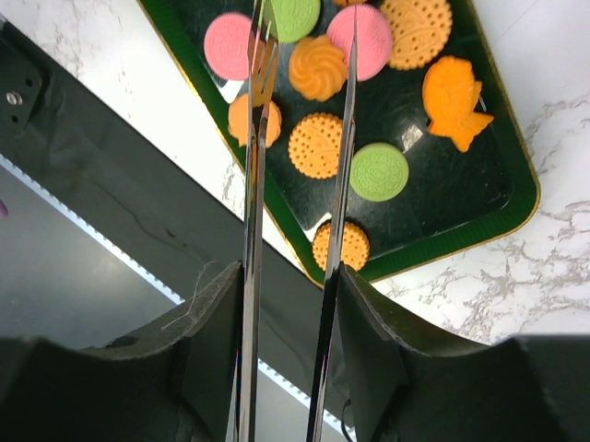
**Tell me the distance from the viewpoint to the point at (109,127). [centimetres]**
31.1 centimetres

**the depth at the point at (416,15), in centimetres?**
22.0 centimetres

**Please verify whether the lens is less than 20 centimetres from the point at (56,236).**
No

